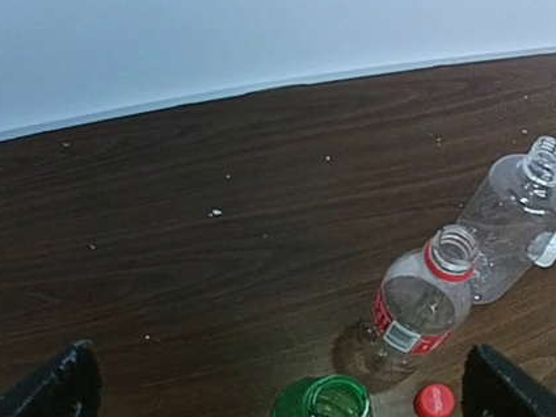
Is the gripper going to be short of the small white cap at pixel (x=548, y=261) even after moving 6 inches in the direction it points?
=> yes
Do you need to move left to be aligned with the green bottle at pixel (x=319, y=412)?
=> no
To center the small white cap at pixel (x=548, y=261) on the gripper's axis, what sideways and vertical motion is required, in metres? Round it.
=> right: 0.27 metres, then down: 0.17 metres
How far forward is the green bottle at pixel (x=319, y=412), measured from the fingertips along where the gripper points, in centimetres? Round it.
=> 4 centimetres
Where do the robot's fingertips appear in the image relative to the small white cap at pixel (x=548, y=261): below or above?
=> below
